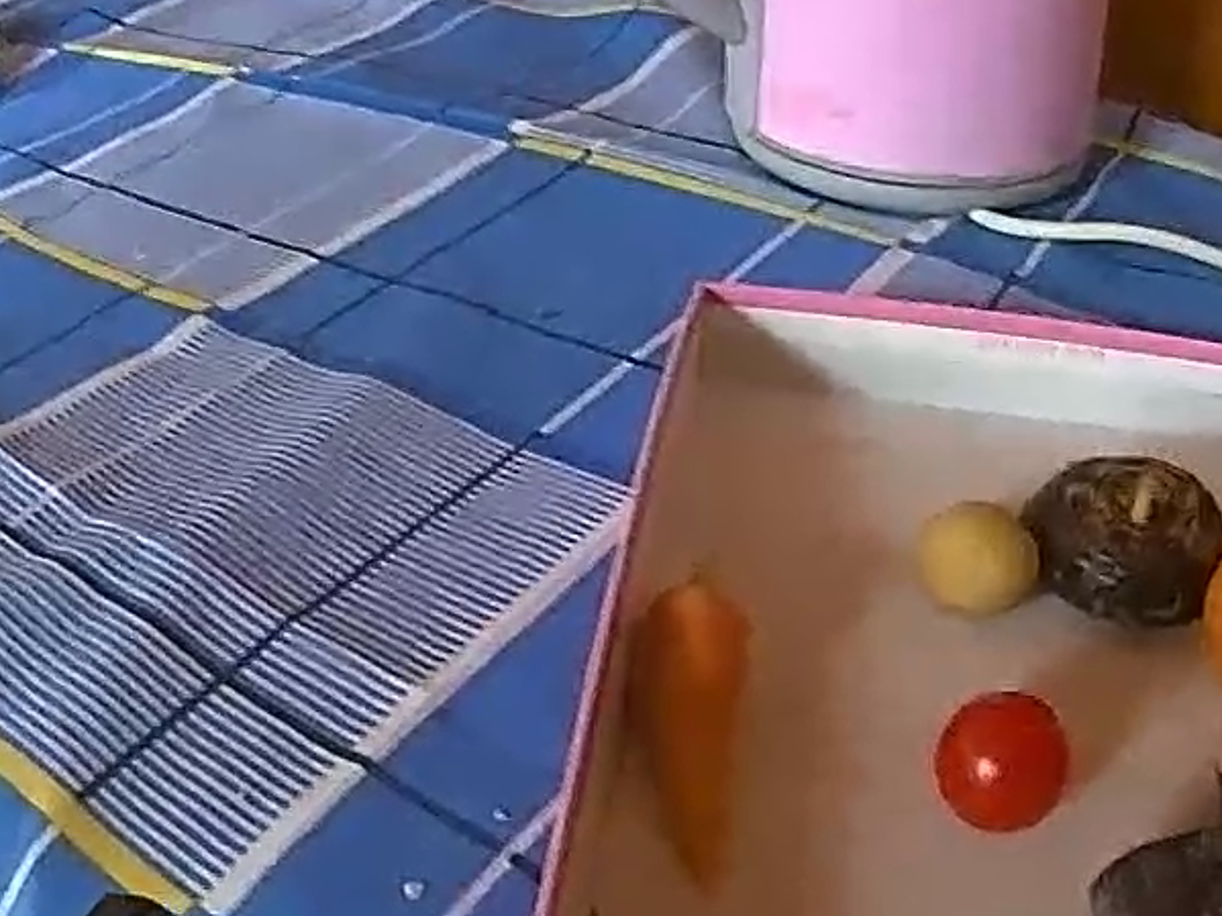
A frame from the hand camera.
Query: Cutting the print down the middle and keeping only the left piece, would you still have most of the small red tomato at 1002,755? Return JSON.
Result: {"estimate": "no"}
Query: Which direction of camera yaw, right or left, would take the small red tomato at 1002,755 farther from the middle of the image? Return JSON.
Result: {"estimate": "left"}
